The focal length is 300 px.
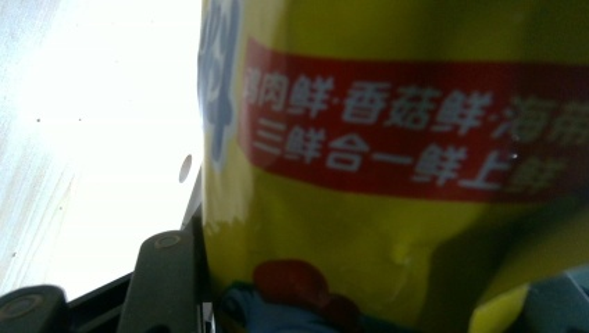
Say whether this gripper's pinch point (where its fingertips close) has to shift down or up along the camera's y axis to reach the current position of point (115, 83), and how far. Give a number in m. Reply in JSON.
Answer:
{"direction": "up", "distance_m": 0.079}

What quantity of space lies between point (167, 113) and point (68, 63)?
193mm

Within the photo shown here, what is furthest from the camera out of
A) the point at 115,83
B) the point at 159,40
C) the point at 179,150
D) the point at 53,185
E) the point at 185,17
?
the point at 179,150

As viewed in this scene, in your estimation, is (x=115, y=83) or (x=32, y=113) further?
(x=115, y=83)

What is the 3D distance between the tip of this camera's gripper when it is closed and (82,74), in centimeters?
20.8

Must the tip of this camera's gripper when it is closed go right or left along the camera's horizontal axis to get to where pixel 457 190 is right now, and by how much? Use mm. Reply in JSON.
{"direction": "right", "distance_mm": 19}

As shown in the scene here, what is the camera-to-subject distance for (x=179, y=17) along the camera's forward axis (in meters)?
0.34

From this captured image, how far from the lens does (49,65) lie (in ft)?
0.61

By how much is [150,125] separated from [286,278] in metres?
0.35

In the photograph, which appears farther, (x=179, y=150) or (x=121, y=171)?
(x=179, y=150)

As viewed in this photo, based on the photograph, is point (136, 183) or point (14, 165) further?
point (136, 183)

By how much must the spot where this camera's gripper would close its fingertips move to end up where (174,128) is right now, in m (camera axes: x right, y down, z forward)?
(-0.183, -0.062, 0.328)

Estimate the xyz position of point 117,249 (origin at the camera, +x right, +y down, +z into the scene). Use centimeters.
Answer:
(-22.5, 10.6, 38.3)

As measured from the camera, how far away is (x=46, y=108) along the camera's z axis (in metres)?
0.20

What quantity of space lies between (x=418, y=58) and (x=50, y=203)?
28.0 centimetres

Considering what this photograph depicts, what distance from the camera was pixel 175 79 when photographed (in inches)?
15.16

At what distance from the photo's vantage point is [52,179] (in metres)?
0.22

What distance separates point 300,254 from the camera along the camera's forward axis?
0.06 metres

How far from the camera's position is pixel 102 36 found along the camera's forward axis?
0.737 feet

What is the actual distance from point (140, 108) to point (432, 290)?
336 millimetres

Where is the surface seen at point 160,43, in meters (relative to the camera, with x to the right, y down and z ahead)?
(-0.140, -0.129, 0.315)

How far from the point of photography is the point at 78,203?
0.27m

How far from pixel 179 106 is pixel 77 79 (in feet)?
0.71

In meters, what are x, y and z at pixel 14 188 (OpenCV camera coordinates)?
(-0.179, 0.014, 0.192)

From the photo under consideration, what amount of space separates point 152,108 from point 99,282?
221mm

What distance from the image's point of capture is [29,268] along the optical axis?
23.2cm

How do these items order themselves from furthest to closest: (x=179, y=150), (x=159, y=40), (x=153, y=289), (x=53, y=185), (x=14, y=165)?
1. (x=179, y=150)
2. (x=159, y=40)
3. (x=53, y=185)
4. (x=14, y=165)
5. (x=153, y=289)
